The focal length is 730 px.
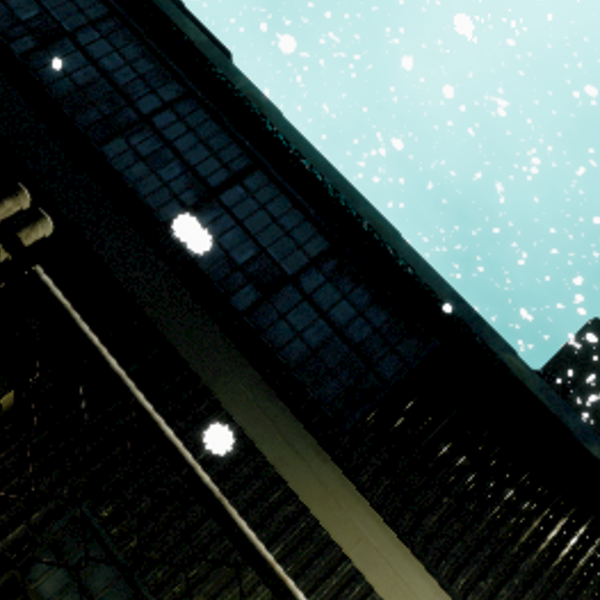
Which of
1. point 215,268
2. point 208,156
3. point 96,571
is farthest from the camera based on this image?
point 208,156

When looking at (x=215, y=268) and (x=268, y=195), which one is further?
(x=268, y=195)

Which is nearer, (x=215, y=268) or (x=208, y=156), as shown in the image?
(x=215, y=268)

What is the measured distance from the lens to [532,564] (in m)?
7.22

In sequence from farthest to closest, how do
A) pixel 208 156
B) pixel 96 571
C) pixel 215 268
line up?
1. pixel 208 156
2. pixel 215 268
3. pixel 96 571

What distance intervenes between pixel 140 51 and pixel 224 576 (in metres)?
5.75

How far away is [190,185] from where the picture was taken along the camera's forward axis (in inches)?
306

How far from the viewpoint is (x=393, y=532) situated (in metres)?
6.89

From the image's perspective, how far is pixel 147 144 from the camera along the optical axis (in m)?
7.79

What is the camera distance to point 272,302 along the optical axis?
7546 mm

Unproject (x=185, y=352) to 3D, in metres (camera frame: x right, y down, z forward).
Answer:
(-1.13, 0.47, 6.87)

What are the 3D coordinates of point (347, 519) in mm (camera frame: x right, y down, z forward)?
(341, 1897, 6791)

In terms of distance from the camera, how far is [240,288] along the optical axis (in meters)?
7.48

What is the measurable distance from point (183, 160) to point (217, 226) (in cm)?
88

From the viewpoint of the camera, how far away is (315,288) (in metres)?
7.78

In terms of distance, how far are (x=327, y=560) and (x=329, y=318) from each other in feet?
7.63

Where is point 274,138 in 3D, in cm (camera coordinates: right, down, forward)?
(-34, -186, 819)

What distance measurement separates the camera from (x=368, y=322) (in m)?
7.82

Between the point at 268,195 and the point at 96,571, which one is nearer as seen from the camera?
the point at 96,571

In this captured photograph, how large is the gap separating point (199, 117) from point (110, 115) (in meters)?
1.03

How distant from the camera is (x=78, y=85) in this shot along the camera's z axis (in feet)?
25.6

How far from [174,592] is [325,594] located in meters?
1.28

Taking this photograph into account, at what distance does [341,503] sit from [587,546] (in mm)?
2364
